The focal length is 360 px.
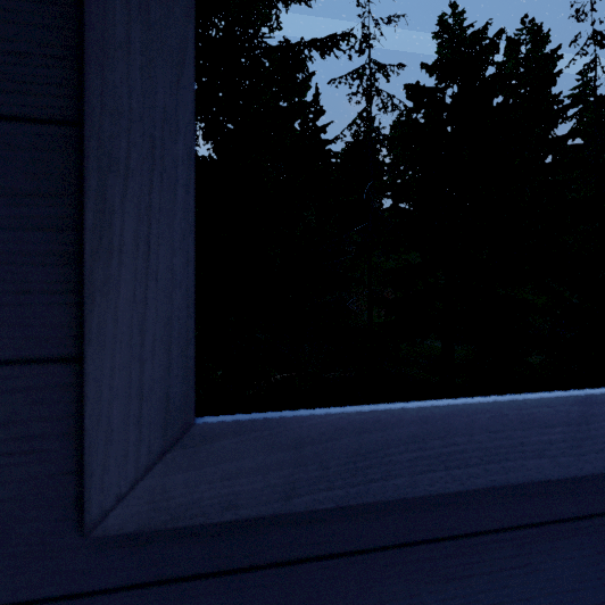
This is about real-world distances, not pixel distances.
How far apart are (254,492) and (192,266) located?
0.23m

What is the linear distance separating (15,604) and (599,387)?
30.3 ft

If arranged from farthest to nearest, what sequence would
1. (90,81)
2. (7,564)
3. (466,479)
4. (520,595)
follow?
1. (520,595)
2. (466,479)
3. (7,564)
4. (90,81)

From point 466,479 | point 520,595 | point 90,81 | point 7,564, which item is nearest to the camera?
point 90,81

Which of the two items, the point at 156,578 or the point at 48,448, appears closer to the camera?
the point at 48,448

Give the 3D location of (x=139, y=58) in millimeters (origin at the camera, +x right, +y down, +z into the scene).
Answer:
(-150, -223, 311)

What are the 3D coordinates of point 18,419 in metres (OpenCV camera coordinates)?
(-0.26, 0.10, 0.32)

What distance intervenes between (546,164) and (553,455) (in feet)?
113

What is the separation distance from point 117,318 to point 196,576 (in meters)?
0.27

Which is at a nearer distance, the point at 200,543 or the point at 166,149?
the point at 166,149

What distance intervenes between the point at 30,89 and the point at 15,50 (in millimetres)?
36

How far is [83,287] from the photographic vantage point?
0.31 meters

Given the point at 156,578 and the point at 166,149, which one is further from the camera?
the point at 156,578

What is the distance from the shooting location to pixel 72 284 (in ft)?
1.07

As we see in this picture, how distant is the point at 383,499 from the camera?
40 cm

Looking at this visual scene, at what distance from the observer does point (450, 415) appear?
0.41 metres

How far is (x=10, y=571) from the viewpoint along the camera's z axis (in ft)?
1.09

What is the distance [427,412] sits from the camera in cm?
41

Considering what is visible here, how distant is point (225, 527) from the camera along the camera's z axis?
38 centimetres

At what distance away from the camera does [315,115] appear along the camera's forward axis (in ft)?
120

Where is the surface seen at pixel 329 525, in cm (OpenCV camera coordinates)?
(3, 24, 41)

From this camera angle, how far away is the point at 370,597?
1.39ft

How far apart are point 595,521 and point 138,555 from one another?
54 cm
